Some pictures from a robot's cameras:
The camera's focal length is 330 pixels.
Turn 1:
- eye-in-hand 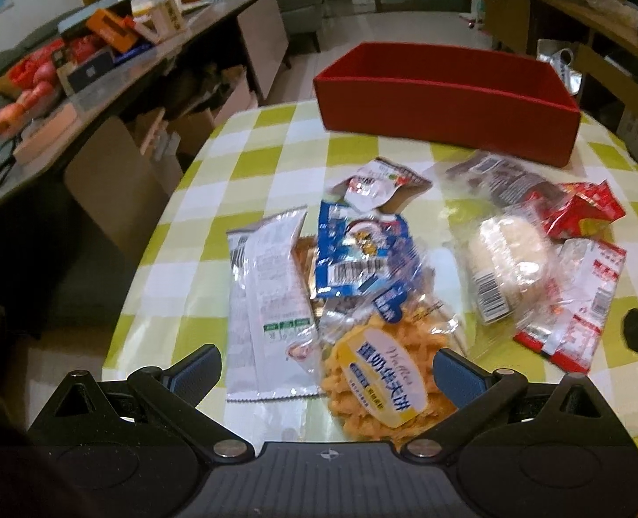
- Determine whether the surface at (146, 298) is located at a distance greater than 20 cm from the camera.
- Yes
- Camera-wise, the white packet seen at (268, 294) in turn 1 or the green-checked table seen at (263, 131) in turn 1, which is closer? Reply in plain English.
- Closer: the white packet
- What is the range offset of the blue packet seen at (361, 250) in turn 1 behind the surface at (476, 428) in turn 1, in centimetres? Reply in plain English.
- Something like 15.9 cm.
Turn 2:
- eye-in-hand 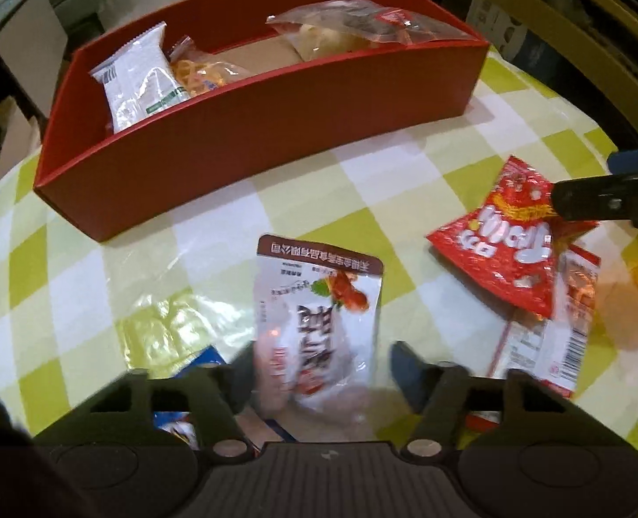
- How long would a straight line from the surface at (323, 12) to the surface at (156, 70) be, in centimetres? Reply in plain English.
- approx 11.6 cm
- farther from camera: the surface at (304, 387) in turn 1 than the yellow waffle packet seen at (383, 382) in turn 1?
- Yes
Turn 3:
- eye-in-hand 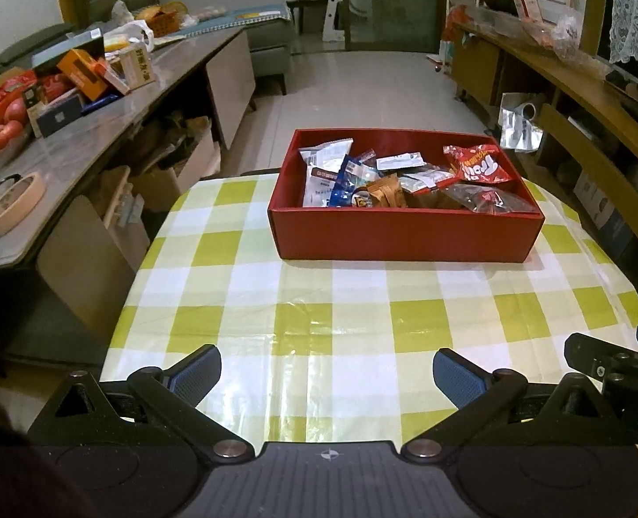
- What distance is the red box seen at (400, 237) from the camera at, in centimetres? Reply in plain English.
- Maybe 32.2 cm.
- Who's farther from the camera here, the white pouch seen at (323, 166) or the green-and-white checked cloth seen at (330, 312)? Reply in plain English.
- The farther one is the white pouch.
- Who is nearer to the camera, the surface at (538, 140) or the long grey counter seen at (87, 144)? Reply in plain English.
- The long grey counter seen at (87, 144) sits closer.
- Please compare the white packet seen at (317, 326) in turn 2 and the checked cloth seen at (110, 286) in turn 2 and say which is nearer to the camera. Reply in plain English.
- Pretty sure it's the white packet.
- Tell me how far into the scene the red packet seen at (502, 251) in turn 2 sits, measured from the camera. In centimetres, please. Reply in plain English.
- The depth is 15.8 cm.
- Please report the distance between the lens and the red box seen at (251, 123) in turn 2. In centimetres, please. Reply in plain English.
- Roughly 16.3 cm.
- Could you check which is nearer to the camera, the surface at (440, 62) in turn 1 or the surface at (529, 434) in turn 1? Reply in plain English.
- That's the surface at (529, 434) in turn 1.
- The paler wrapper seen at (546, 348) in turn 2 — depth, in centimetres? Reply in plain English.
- 14.4 cm.
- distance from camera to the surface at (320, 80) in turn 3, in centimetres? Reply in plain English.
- Close to 157.4 cm.
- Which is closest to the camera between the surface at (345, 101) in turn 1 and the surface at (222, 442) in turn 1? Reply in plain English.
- The nearer one is the surface at (222, 442) in turn 1.
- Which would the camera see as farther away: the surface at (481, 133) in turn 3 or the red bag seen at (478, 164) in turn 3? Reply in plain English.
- Probably the surface at (481, 133) in turn 3.
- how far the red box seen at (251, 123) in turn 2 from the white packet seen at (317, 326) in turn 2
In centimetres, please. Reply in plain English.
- About 11.0 cm.
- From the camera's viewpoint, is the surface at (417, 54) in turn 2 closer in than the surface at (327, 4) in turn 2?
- Yes
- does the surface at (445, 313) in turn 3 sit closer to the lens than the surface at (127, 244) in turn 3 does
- Yes
